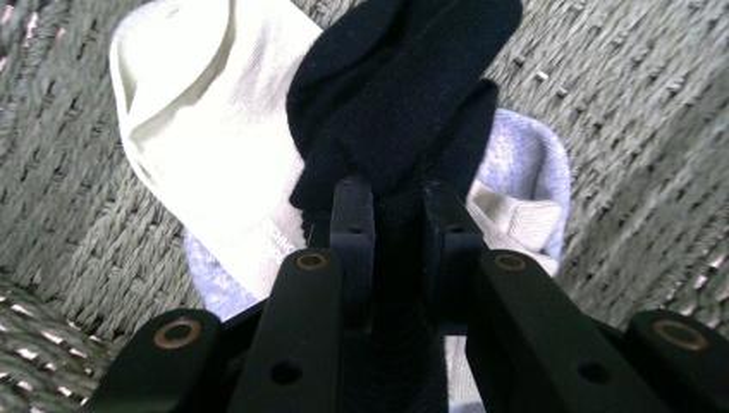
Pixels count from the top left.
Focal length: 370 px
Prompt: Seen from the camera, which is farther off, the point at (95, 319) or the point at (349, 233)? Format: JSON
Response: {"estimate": "point at (95, 319)"}

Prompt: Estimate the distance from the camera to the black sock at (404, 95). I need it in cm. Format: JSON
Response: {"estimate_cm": 9.5}

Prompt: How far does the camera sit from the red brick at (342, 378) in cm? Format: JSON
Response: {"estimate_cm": null}

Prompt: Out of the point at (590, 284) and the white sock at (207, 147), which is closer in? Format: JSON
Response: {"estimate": "white sock at (207, 147)"}

